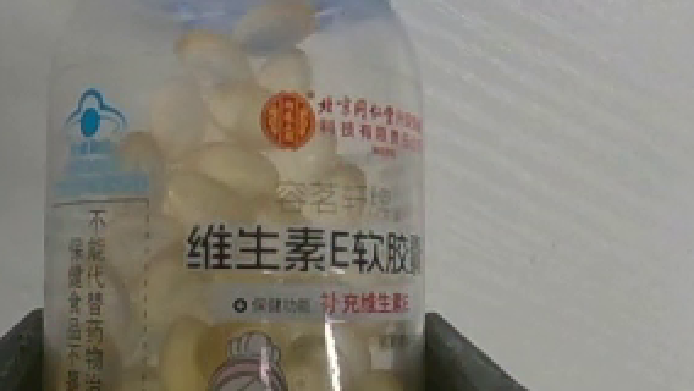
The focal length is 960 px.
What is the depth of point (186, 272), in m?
0.11
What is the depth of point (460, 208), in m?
0.20
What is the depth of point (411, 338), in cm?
11.7
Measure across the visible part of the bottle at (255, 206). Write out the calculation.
True size ≈ 4.7 cm
Edge pixels: (47, 206), (421, 206)
Size in pixels = 421 - 47 = 374 px
